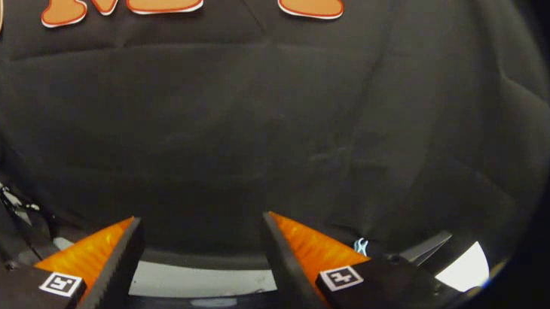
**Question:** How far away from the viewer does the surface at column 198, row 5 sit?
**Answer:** 38.6 centimeters.

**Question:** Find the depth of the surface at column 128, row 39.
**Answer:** 38.9 centimeters.

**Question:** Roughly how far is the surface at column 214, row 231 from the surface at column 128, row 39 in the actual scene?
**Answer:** 77.9 centimeters.

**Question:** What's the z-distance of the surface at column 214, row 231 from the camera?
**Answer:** 86.6 centimeters.

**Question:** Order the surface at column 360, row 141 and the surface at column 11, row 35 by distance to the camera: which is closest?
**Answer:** The surface at column 11, row 35.

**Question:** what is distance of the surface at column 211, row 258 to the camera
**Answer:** 100.1 centimeters.

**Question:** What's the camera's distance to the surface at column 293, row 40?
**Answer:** 49.1 centimeters.

